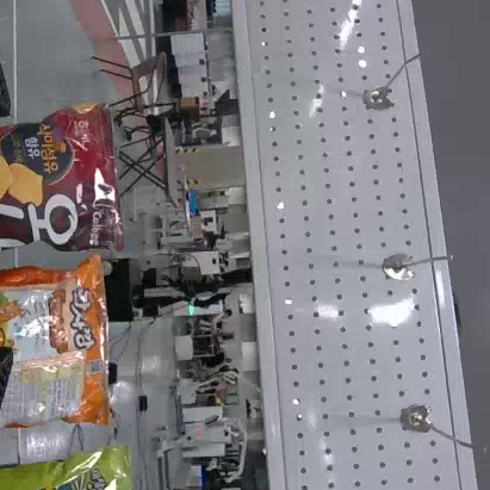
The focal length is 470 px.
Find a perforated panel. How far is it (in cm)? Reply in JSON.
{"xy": [335, 245], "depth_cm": 47.2}
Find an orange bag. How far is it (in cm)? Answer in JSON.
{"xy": [37, 334], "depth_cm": 42.3}
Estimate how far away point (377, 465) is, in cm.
44.3
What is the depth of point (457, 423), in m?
0.445
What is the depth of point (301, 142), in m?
0.486
